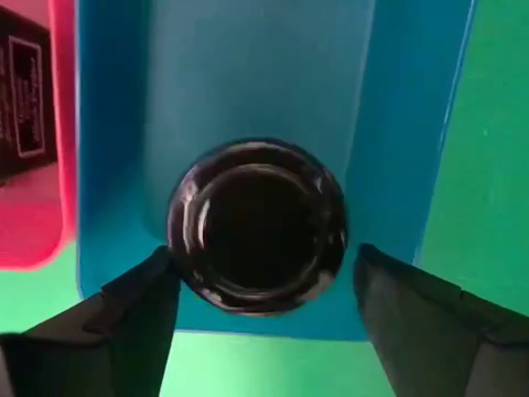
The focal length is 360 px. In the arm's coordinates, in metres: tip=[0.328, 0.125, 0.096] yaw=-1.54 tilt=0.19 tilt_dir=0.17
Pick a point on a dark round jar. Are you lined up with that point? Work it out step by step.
Dark round jar: pixel (257, 225)
Where the gripper would land: (265, 264)
Error right in the image ≈ -0.004 m
Error up in the image ≈ 0.016 m
Image right, in the arm's axes = (cos(yaw), sin(yaw)) = (cos(-1.54), sin(-1.54)) = (0.031, -1.000)
Image up, in the arm's axes = (-sin(yaw), cos(yaw)) = (1.000, 0.031)
Move = error right * image right + error up * image up = -0.004 * (0.031, -1.000) + 0.016 * (1.000, 0.031) = (0.016, 0.004) m
Goal = tip + move = (0.328, 0.125) + (0.016, 0.004) = (0.344, 0.129) m
Length of the move = sqrt(0.016^2 + 0.004^2) = 0.016 m
Lined up (within 0.02 m)? 0.016 < 0.02, so yes
